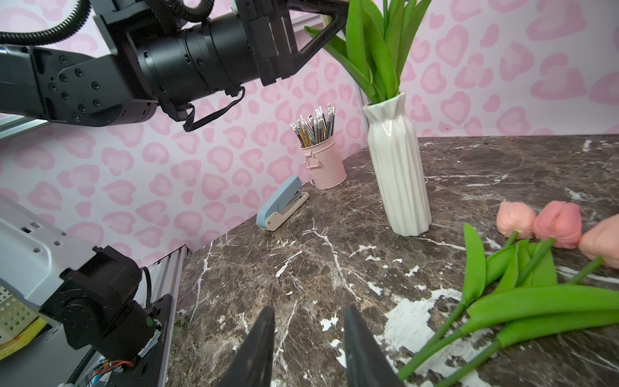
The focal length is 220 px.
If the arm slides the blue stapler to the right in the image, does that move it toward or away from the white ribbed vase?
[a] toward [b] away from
a
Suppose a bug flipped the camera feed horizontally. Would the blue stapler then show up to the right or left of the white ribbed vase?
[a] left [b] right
b
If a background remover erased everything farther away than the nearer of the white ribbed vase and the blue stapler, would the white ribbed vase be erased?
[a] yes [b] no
b
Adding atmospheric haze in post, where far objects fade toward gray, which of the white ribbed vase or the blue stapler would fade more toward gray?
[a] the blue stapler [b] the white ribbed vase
a
